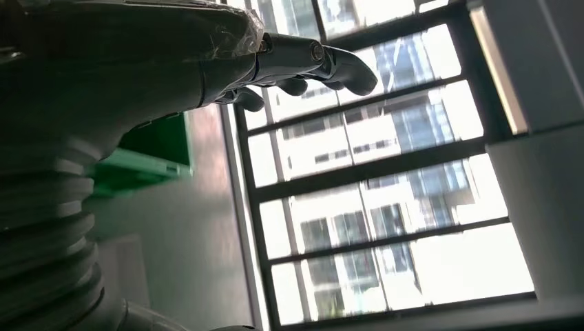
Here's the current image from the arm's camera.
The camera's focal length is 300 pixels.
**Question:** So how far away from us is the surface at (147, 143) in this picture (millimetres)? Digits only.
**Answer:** 381

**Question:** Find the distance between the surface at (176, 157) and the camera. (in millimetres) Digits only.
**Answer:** 382

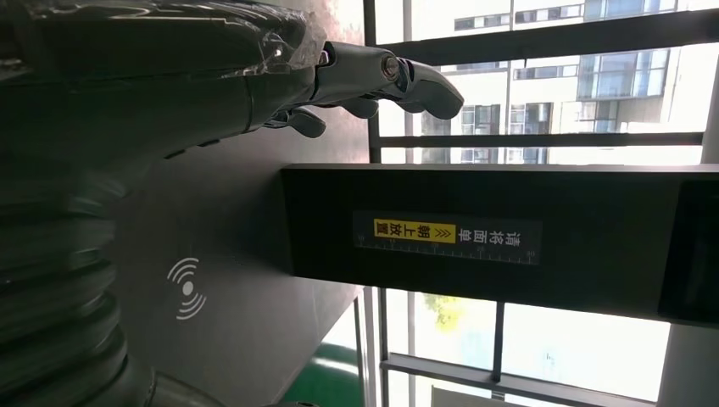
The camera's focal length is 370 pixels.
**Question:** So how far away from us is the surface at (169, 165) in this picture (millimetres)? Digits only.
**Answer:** 288

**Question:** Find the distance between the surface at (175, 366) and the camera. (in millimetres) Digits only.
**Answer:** 310

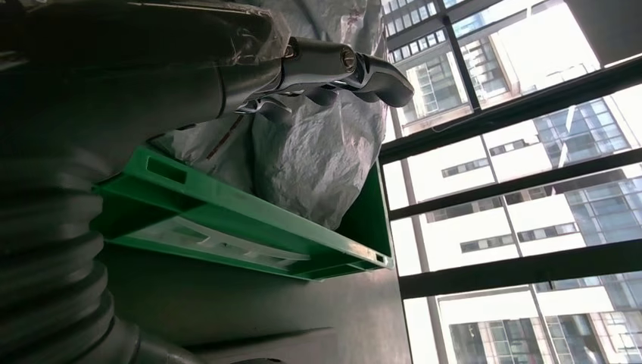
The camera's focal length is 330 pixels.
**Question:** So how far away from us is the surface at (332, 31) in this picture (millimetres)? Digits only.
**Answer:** 361

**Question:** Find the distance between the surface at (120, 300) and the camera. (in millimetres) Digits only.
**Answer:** 206

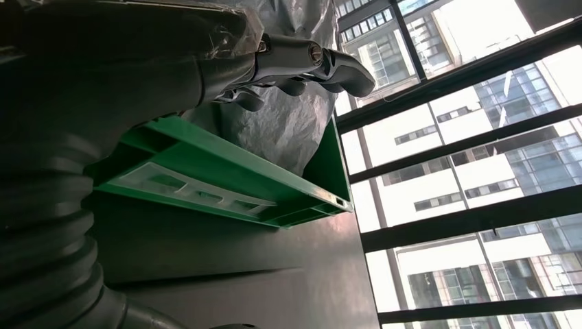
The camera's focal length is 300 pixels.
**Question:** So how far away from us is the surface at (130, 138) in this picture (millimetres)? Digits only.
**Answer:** 165

